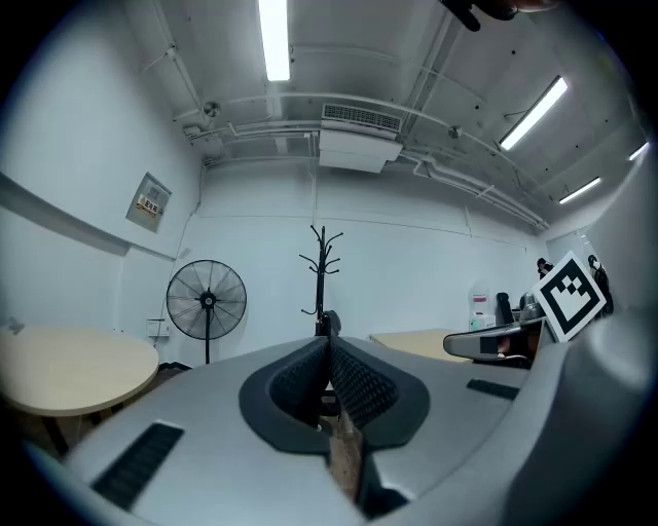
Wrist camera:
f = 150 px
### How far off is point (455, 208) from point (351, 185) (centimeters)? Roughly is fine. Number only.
209

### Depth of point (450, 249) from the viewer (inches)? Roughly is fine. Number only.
84

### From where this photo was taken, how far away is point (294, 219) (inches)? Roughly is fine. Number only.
78

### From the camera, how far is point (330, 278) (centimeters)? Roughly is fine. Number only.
186

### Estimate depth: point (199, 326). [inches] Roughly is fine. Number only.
49

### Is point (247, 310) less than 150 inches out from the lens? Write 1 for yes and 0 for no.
1

